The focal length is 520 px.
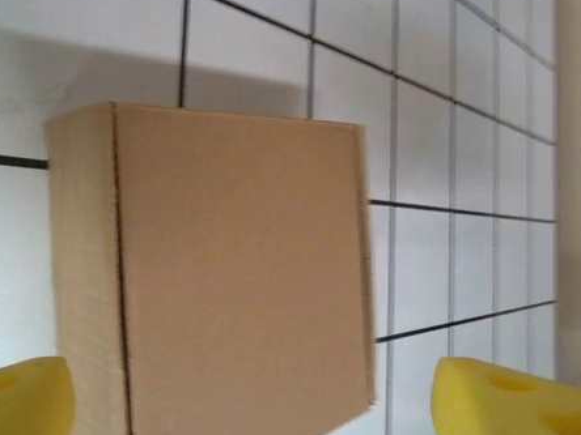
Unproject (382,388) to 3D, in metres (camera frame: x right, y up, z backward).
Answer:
(0.067, -0.125, -0.392)

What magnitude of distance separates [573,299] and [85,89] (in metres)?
0.693

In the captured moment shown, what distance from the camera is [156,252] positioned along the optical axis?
7.24 inches

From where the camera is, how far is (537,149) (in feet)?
2.125

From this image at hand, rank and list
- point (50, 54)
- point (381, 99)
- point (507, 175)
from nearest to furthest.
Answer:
1. point (50, 54)
2. point (381, 99)
3. point (507, 175)

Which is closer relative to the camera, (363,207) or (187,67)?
(187,67)

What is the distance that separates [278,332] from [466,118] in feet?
1.147

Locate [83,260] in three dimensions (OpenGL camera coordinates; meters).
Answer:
(-0.077, -0.016, -0.187)

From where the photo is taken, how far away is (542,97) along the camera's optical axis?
66.5 cm

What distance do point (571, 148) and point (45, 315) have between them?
71.1 cm

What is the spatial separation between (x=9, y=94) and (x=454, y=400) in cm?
18.7

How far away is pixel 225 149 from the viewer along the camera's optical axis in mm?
209

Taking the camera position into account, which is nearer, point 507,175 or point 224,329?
point 224,329

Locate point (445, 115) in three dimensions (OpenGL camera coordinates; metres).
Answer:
(0.136, 0.091, -0.468)

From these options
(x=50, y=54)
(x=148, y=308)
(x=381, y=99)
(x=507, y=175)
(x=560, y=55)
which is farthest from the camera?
(x=560, y=55)

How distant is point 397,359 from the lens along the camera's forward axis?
0.407 m

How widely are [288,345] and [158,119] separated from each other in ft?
0.385

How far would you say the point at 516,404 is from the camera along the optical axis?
7.6 cm

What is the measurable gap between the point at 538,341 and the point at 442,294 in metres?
0.257

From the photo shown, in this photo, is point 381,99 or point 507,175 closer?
point 381,99

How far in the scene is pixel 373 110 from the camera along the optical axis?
382mm

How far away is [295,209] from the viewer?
0.791ft

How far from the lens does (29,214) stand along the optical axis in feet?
0.648
